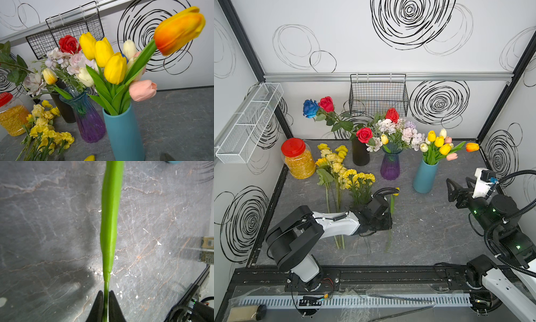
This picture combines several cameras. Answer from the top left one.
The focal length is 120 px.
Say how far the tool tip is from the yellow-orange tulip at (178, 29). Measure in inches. 4.8 inches
